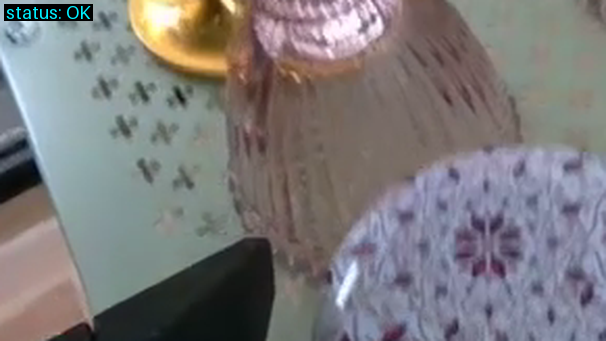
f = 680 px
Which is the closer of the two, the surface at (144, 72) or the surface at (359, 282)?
The surface at (359, 282)
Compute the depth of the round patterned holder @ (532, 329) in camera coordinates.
8.6 centimeters
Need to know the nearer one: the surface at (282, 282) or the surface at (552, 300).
The surface at (552, 300)
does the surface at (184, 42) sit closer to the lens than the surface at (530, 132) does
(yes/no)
No
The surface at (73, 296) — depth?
32.6 centimeters
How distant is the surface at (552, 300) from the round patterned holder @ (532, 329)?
0.5 centimeters
